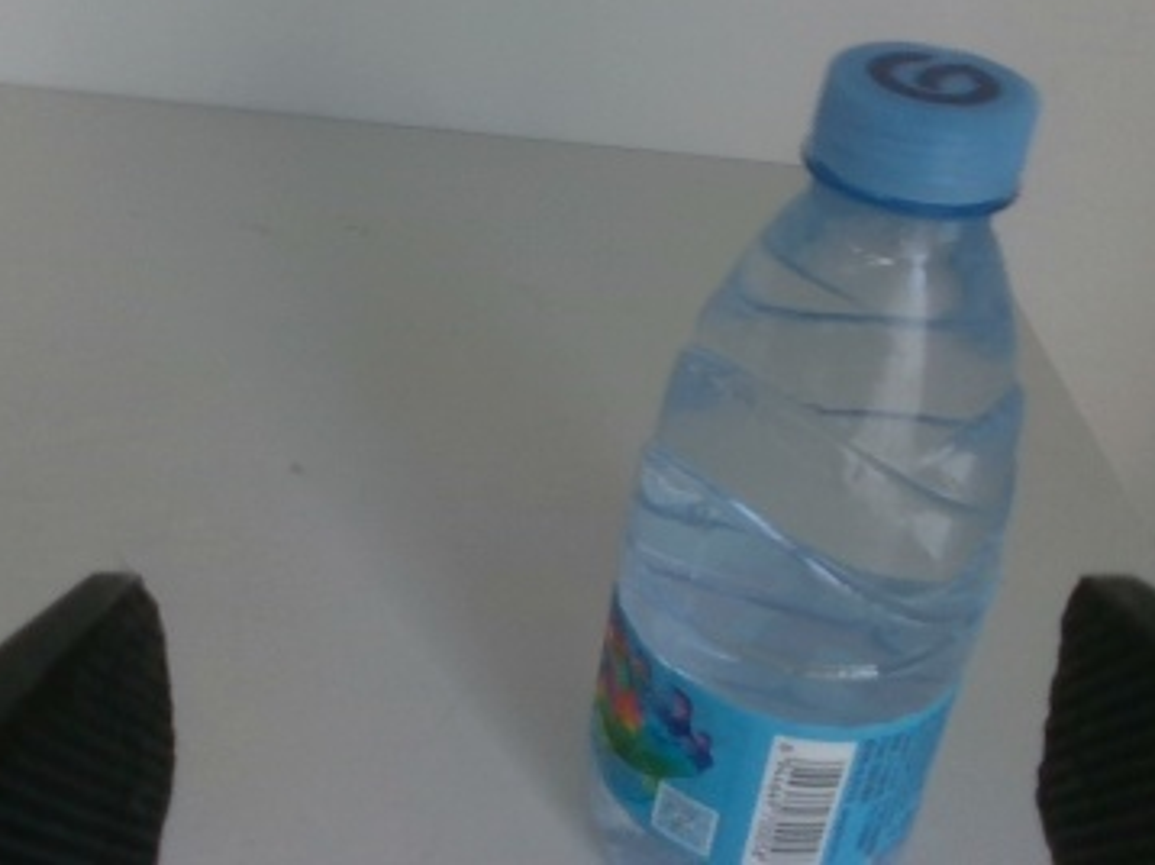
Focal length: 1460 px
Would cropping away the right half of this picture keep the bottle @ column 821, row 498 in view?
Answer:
no
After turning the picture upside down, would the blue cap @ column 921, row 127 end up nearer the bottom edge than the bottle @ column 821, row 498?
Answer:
yes
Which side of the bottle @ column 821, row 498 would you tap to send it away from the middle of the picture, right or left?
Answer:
left
